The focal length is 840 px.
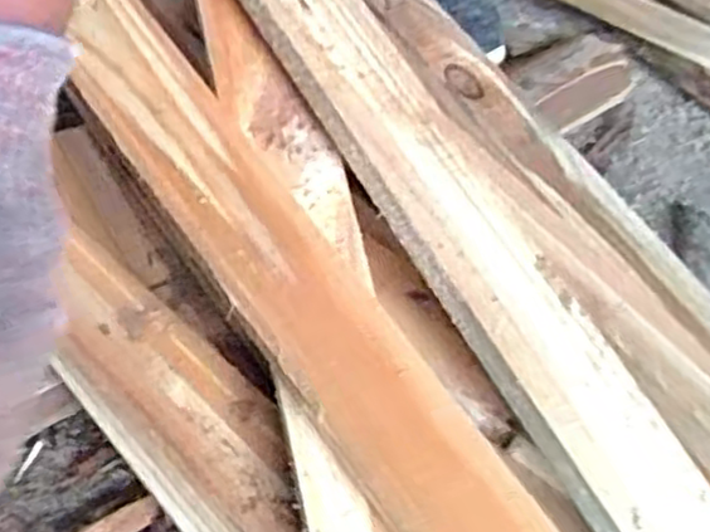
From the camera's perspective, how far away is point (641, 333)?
424 mm

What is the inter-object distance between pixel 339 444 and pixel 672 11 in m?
0.54

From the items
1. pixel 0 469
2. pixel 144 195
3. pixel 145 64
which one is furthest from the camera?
pixel 144 195

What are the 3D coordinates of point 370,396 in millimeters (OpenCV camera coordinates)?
(5, 55, 352)

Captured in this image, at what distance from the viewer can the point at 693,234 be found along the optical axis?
62.3 cm

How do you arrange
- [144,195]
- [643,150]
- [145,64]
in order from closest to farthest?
[145,64], [144,195], [643,150]

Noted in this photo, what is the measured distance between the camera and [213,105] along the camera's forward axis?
1.345 ft

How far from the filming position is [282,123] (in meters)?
0.42

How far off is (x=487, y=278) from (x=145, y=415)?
0.552ft

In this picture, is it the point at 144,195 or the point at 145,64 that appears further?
the point at 144,195

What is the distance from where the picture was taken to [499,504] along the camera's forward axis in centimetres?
34.3

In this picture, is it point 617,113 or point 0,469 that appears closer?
point 0,469

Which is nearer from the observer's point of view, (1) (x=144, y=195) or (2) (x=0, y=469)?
(2) (x=0, y=469)

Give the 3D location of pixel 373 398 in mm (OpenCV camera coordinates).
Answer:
(6, 55, 351)

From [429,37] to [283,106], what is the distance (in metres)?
0.19

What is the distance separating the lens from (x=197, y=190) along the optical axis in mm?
382

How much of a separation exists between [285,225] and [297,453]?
4.04 inches

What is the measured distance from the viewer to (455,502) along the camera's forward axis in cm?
34.1

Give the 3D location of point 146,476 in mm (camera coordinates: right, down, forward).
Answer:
(-100, 101, 385)

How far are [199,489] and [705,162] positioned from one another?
18.30 inches

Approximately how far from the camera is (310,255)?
38.0 centimetres

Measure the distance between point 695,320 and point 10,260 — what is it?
37.9 centimetres

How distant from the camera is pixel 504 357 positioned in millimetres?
373
